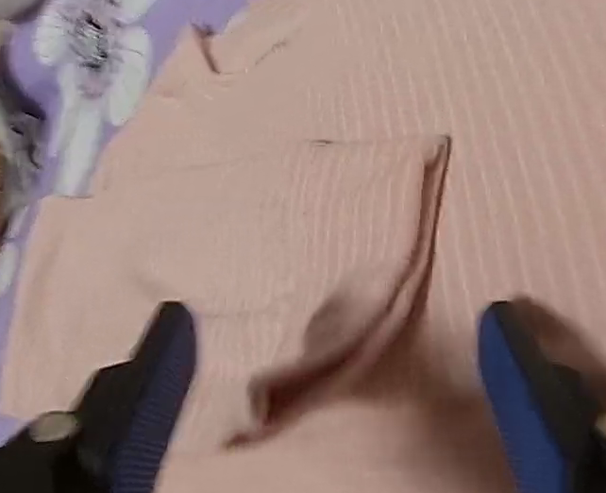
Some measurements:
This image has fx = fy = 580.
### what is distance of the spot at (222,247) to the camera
21.9 centimeters

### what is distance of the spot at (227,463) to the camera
19.2 centimeters

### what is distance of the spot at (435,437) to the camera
13.2 centimeters

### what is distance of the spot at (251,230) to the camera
20.7 centimeters

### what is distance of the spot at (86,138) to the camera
42.7 centimeters

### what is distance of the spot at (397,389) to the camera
14.3 centimeters

